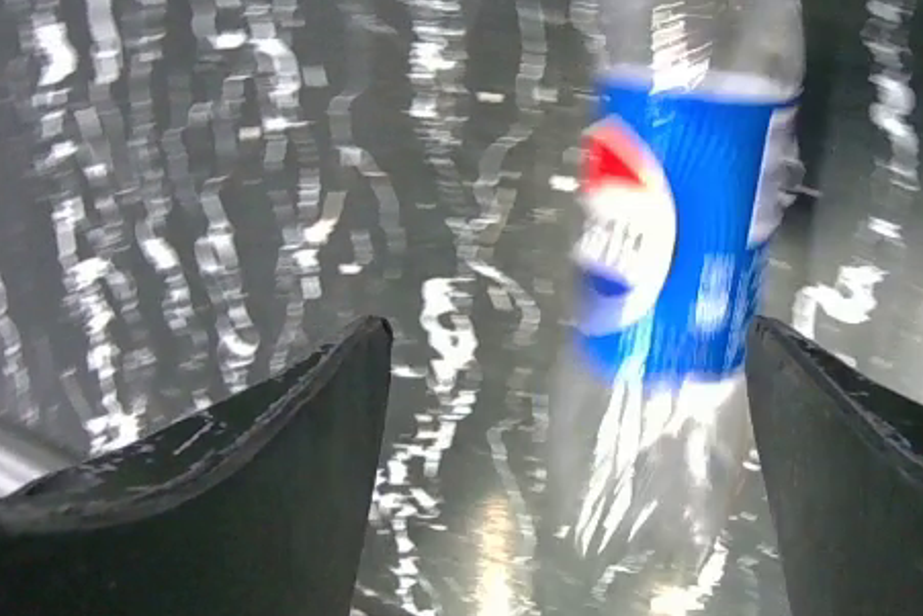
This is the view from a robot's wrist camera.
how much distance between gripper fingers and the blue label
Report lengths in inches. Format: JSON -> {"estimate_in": 3.2}
